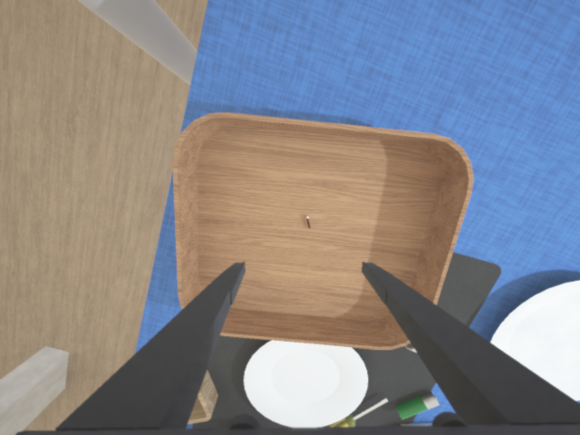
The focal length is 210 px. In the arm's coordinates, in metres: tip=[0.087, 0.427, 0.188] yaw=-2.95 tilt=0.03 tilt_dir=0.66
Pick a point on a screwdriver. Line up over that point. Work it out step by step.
Screwdriver: pixel (351, 418)
Going straight down, the gripper lands at: (297, 209)
Error right in the image ≈ 0.094 m
Error up in the image ≈ -0.360 m
Image right, in the arm's axes = (cos(yaw), sin(yaw)) = (cos(-2.95), sin(-2.95)) = (-0.982, -0.190)
Image up, in the arm's axes = (-sin(yaw), cos(yaw)) = (0.190, -0.982)
Move = error right × image right + error up × image up = 0.094 × (-0.982, -0.190) + (-0.360) × (0.190, -0.982) = (-0.161, 0.336) m
Goal = tip + move = (0.087, 0.427) + (-0.161, 0.336) = (-0.074, 0.763) m
Distance to move = √((-0.161)² + 0.336²) = 0.373 m
Lined up before moving (within 0.02 m)? 0.373 ≥ 0.02, so no
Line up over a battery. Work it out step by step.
Battery: pixel (417, 405)
Going straight down, the gripper lands at: (297, 209)
Error right in the image ≈ 0.200 m
Error up in the image ≈ -0.325 m
Image right, in the arm's axes = (cos(yaw), sin(yaw)) = (cos(-2.95), sin(-2.95)) = (-0.982, -0.190)
Image up, in the arm's axes = (-sin(yaw), cos(yaw)) = (0.190, -0.982)
Move = error right × image right + error up × image up = 0.200 × (-0.982, -0.190) + (-0.325) × (0.190, -0.982) = (-0.258, 0.281) m
Goal = tip + move = (0.087, 0.427) + (-0.258, 0.281) = (-0.171, 0.708) m
Distance to move = √((-0.258)² + 0.281²) = 0.381 m
Lined up before moving (within 0.02 m)? 0.381 ≥ 0.02, so no
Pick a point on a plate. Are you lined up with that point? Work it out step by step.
Plate: pixel (305, 382)
Going straight down, the gripper lands at: (297, 209)
Error right in the image ≈ 0.017 m
Error up in the image ≈ -0.294 m
Image right, in the arm's axes = (cos(yaw), sin(yaw)) = (cos(-2.95), sin(-2.95)) = (-0.982, -0.190)
Image up, in the arm's axes = (-sin(yaw), cos(yaw)) = (0.190, -0.982)
Move = error right × image right + error up × image up = 0.017 × (-0.982, -0.190) + (-0.294) × (0.190, -0.982) = (-0.073, 0.285) m
Goal = tip + move = (0.087, 0.427) + (-0.073, 0.285) = (0.014, 0.712) m
Distance to move = √((-0.073)² + 0.285²) = 0.294 m
Lined up (within 0.02 m)? 0.294 ≥ 0.02, so no
